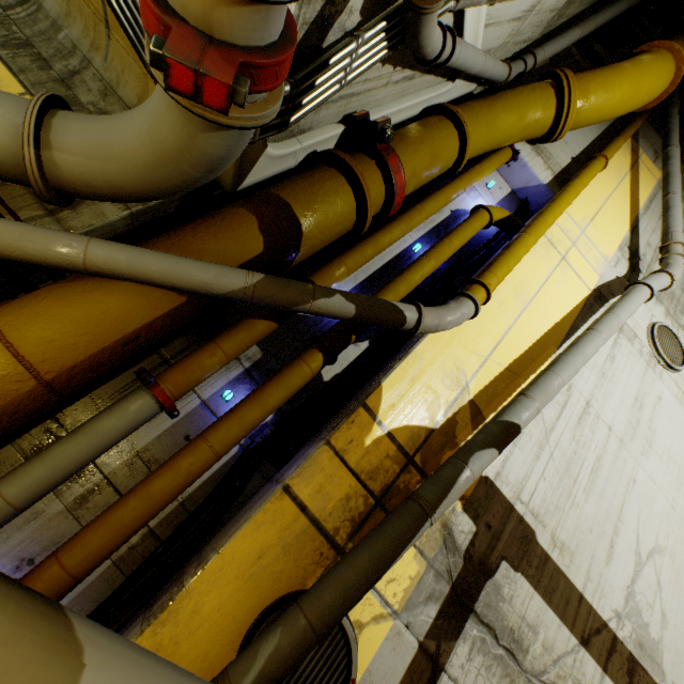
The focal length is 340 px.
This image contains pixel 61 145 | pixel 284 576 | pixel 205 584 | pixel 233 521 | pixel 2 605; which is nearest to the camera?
pixel 2 605

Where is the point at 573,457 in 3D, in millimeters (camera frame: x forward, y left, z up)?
(3832, -2593, -1299)

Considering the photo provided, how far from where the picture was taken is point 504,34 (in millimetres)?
4824

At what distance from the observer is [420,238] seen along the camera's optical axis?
15.2ft

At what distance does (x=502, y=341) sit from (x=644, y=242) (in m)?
4.77

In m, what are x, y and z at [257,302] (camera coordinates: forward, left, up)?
(2.61, 0.65, 0.30)

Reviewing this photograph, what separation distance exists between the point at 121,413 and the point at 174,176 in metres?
1.58

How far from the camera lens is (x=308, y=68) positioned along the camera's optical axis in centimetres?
253

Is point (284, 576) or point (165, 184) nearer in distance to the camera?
point (165, 184)

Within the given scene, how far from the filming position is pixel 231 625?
217 centimetres

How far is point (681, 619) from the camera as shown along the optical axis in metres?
3.71

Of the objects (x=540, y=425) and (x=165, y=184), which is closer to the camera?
(x=165, y=184)

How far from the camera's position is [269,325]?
2975 millimetres

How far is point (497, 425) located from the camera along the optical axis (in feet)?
9.59

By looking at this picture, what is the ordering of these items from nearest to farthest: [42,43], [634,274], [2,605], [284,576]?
1. [2,605]
2. [284,576]
3. [42,43]
4. [634,274]

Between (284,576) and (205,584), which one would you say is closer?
(205,584)

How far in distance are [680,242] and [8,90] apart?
830 cm

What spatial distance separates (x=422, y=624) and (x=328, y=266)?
3111 millimetres

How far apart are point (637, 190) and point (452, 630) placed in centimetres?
853

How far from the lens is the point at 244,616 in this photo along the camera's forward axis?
2.21 metres

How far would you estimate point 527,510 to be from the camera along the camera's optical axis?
3357 millimetres

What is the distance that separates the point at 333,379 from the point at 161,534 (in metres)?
1.88

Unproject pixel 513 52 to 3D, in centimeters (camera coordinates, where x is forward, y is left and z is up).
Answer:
(571, -287, 483)
